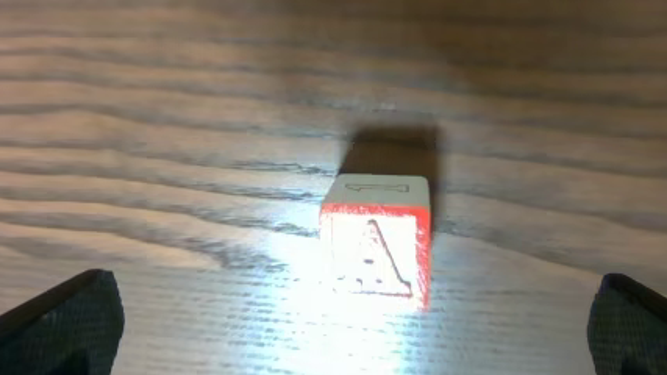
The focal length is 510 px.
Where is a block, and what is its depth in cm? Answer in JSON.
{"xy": [375, 205], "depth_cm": 13.3}
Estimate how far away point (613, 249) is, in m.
0.155
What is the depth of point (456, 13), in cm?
14.9
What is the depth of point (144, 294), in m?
0.179
